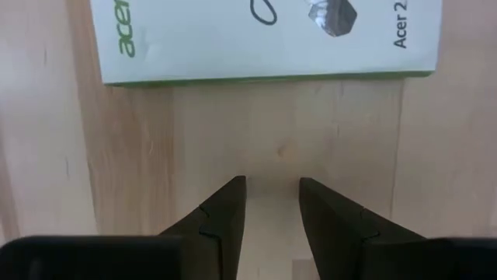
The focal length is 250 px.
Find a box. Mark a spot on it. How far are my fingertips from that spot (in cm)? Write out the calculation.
Where the fingertips would meet: pixel (273, 184), depth ≈ 10.9 cm
Box: pixel (172, 40), depth ≈ 7.4 cm
Ahead = object depth − fingertip depth = 7.4 − 10.9 = -3.5 cm
Right of the fingertips ≈ -3.3 cm
Down from the fingertips ≈ -4.8 cm
Distance = √(ahead² + right² + down²) = √((-3.5)² + (-3.3)² + (-4.8)²) = 6.8 cm
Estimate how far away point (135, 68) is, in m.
0.07
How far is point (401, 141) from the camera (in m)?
0.10
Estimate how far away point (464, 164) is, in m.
0.10
